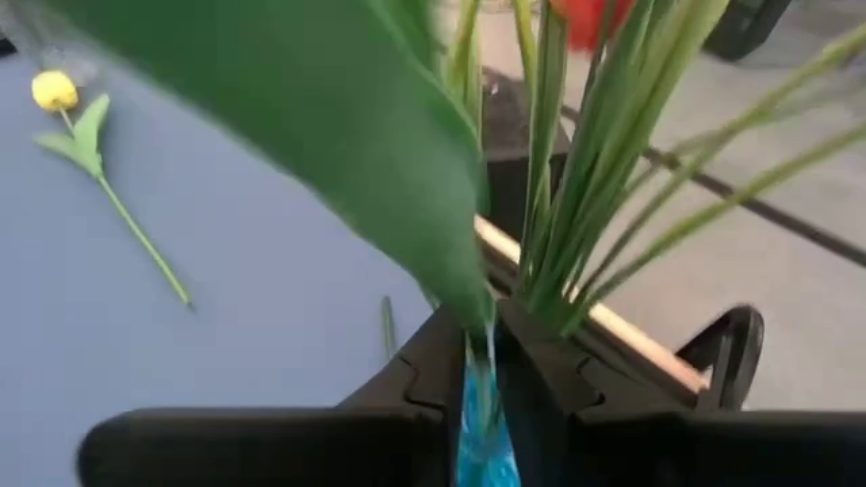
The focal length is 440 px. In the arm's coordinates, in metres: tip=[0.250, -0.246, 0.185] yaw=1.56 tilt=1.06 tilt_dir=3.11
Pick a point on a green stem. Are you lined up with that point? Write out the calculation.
Green stem: at (103, 181)
Where the gripper would land if lowered straight down: (447, 485)
Offset right in the image ≈ -0.291 m
Offset up in the image ≈ 0.224 m
Image right, in the arm's axes = (cos(yaw), sin(yaw)) = (cos(1.56), sin(1.56)) = (0.011, 1.000)
Image up, in the arm's axes = (-sin(yaw), cos(yaw)) = (-1.000, 0.011)
Move = offset right × image right + offset up × image up = -0.291 × (0.011, 1.000) + 0.224 × (-1.000, 0.011) = (-0.227, -0.289) m
Target = tip + move = (0.250, -0.246) + (-0.227, -0.289) = (0.023, -0.535) m
Length of the move = √((-0.227)² + (-0.289)²) = 0.367 m
Lined up (within 0.02 m)? 0.367 ≥ 0.02, so no
